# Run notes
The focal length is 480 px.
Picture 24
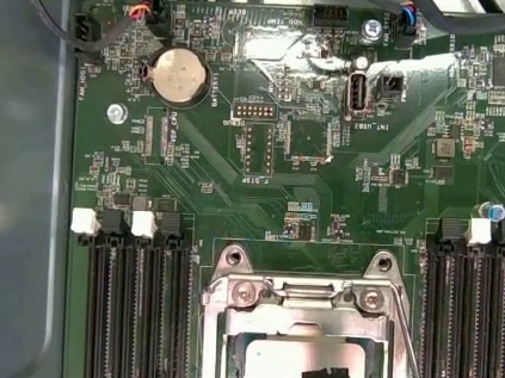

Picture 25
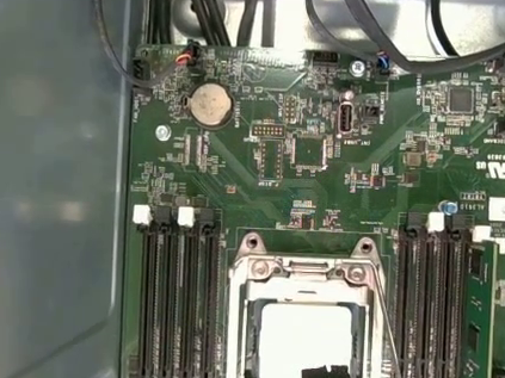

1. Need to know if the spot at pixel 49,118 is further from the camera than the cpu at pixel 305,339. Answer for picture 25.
No.
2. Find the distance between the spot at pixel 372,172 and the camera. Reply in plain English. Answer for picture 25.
The estimated depth of the spot at pixel 372,172 from the camera is 0.228 meters.
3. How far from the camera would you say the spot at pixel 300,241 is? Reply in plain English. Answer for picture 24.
The camera depth at the spot at pixel 300,241 is 0.176 meters.
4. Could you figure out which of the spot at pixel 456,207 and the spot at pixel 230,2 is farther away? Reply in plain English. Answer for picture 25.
Between the spot at pixel 456,207 and the spot at pixel 230,2, the one lying at greater depth is the spot at pixel 230,2.
